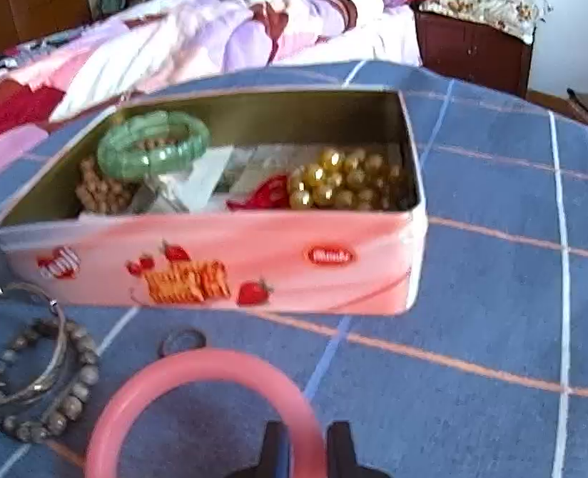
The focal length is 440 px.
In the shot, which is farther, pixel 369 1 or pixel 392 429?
pixel 369 1

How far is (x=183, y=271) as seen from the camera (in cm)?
17.0

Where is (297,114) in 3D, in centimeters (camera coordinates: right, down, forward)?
(0.2, -8.1, 27.8)

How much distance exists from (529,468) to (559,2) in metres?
2.315

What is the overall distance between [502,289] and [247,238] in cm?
11.2

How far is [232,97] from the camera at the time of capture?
0.275m

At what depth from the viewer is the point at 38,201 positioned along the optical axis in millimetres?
211

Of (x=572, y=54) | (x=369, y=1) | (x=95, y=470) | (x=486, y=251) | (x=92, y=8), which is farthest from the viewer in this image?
(x=92, y=8)

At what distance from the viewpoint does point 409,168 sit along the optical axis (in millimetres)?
187

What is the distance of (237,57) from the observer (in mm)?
806

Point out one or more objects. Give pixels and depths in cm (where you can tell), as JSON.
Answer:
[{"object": "round table", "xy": [529, 339], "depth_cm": 15.3}, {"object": "green bangle", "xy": [155, 142]}, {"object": "small grey ring", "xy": [181, 342]}, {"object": "pink bangle", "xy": [115, 446]}, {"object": "pink tin", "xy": [208, 260], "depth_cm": 16.5}, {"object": "pink quilt", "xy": [208, 24], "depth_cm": 80.8}]

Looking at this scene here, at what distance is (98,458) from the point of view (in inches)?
4.54

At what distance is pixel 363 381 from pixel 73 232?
13.0 cm

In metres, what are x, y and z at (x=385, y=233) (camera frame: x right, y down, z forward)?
(0.031, -0.002, 0.147)

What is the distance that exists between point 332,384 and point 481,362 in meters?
0.057

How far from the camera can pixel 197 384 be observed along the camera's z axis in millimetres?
150

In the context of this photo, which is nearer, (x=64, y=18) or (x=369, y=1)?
(x=369, y=1)

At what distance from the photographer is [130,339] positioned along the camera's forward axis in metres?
0.172
